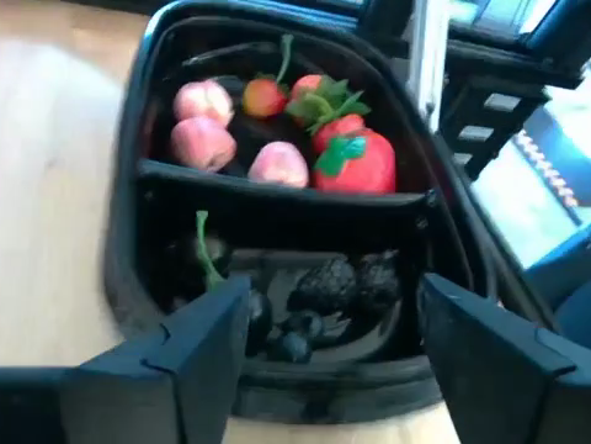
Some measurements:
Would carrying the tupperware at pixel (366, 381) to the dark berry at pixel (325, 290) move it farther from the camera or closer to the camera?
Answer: farther
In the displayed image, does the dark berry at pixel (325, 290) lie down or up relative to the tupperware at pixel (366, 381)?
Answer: up
